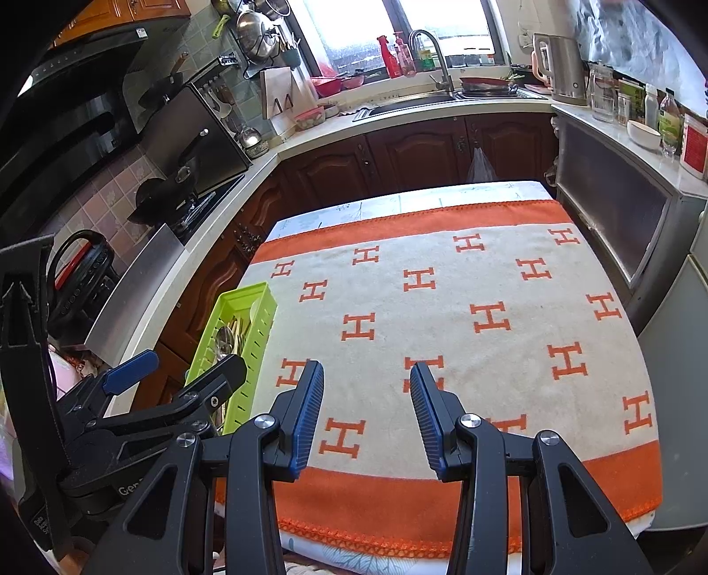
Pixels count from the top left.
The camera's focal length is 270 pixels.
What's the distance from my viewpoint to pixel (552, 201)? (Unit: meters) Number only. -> 0.417
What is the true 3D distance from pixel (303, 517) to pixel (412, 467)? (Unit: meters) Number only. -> 0.134
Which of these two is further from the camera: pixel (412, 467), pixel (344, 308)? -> pixel (344, 308)
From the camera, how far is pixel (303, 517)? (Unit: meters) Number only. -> 0.221
